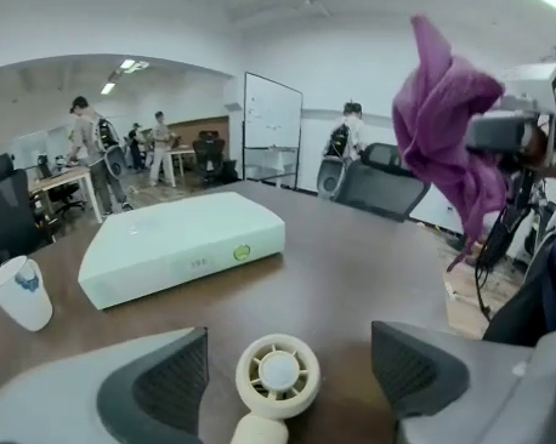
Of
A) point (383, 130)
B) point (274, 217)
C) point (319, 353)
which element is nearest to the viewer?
point (319, 353)

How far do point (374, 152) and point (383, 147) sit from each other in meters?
0.060

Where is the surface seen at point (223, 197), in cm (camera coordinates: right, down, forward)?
(-13.7, -6.4, 45.8)

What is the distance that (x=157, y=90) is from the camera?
3865 millimetres

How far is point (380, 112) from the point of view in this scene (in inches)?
88.58

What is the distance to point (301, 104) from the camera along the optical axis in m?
2.804

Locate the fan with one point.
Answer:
[264,417]

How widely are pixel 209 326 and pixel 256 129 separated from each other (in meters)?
2.499

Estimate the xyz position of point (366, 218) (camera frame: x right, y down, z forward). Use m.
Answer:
(0.273, -0.013, 0.535)

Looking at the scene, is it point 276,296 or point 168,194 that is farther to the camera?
point 168,194

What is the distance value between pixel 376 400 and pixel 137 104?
22.958 ft

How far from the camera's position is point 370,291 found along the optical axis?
0.261m

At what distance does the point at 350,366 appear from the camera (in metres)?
0.157

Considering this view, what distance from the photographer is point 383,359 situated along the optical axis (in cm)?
6.2

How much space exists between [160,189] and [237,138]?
182.3 cm

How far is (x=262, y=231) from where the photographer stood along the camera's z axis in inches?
12.10

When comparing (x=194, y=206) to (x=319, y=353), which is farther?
(x=194, y=206)

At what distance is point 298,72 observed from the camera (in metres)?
2.651
